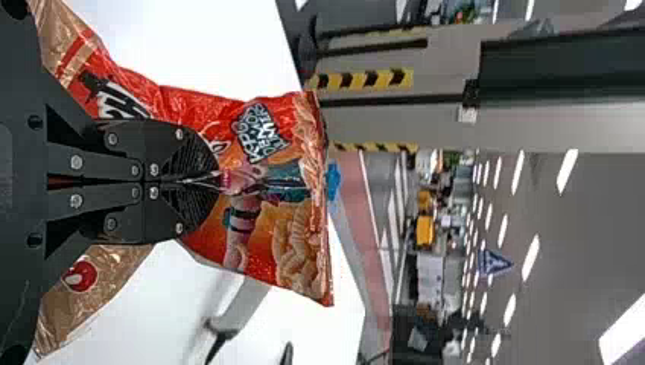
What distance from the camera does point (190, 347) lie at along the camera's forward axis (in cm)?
43.0

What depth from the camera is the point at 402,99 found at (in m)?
1.603

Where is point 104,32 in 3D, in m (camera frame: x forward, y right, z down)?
(0.305, -0.204, -0.139)

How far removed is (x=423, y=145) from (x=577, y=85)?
4.285 ft

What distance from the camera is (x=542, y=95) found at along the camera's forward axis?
1399mm

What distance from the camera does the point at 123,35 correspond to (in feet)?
1.058

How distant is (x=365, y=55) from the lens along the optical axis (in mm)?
2644

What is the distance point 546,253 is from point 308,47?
5.083 metres

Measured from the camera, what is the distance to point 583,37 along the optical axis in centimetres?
132.5

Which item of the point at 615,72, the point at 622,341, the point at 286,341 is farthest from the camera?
the point at 622,341

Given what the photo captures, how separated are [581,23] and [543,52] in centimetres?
138.8

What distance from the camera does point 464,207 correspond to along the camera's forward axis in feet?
32.497

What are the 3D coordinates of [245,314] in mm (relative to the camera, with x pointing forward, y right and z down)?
(468, -110, 190)

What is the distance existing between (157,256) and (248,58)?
323 millimetres

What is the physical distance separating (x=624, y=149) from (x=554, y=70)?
53.09 inches

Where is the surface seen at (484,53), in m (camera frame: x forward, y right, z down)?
(1.467, 0.724, -0.570)

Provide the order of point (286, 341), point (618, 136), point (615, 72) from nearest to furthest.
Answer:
1. point (286, 341)
2. point (615, 72)
3. point (618, 136)

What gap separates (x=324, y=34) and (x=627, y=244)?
3702 mm

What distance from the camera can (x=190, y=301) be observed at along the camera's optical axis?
1.394 ft

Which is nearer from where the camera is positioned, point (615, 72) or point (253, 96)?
point (253, 96)

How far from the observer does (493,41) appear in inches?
56.91

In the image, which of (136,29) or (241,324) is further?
(241,324)

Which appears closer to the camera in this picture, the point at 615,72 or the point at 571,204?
the point at 615,72
